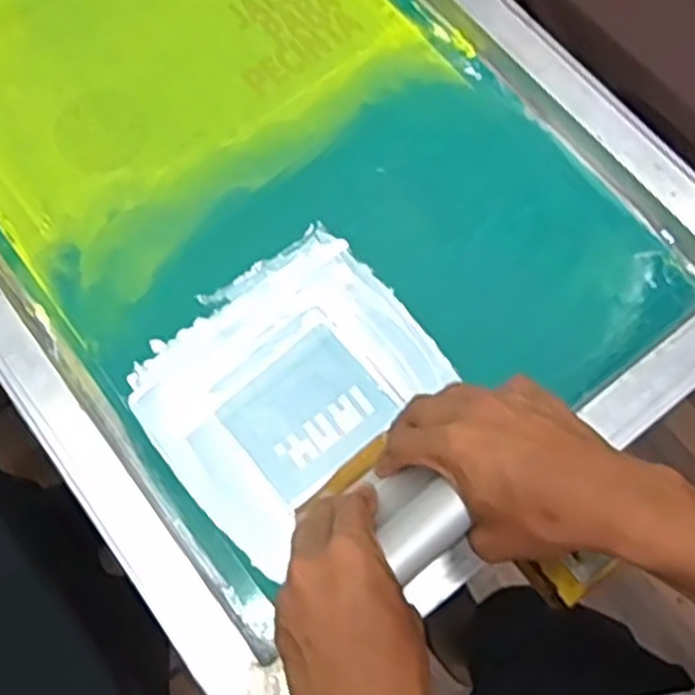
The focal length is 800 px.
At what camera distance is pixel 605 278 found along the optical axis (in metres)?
0.577

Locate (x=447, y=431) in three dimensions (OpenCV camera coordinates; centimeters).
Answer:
(5.1, 4.3, 41.6)

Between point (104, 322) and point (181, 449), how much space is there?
0.109 metres

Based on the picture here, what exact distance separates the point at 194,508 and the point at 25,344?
0.158 meters

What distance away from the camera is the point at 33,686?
1.803 feet

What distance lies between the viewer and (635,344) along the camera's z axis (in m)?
0.570

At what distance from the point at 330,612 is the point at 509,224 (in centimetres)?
32.8

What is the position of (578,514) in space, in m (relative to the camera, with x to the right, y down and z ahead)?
(0.106, 0.077, 0.377)

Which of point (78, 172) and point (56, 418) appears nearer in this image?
point (56, 418)

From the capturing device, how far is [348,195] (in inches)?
23.34

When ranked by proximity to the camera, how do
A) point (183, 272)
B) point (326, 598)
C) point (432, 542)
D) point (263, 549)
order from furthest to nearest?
1. point (183, 272)
2. point (263, 549)
3. point (432, 542)
4. point (326, 598)

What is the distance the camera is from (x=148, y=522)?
496 millimetres

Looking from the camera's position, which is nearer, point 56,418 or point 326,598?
point 326,598

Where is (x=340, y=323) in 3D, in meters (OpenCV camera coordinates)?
(-0.006, -0.017, 0.561)

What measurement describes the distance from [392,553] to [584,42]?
0.460 metres

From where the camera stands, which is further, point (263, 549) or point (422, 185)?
point (422, 185)

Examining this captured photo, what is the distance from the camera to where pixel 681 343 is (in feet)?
1.772

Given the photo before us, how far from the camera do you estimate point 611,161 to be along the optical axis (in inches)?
23.02

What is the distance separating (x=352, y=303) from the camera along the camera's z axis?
56.7cm

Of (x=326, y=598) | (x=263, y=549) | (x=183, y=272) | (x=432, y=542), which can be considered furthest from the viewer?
(x=183, y=272)

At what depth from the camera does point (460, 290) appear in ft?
1.889

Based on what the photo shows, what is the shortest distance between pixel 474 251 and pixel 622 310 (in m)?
0.110

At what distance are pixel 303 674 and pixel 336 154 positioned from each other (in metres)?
0.376
